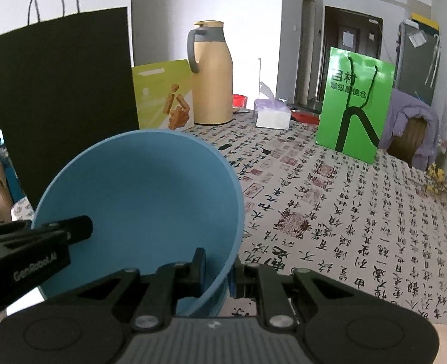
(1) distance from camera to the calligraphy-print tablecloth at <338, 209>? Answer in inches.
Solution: Its depth is about 14.9 in.
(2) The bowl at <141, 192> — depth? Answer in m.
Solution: I'd say 0.185 m.
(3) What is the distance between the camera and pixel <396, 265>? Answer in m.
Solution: The depth is 0.266 m.
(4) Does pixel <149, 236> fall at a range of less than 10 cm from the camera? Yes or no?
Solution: No
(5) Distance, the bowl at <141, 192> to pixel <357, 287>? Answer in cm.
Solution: Straight line: 28.5 cm.
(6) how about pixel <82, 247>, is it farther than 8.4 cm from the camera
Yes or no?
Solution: Yes
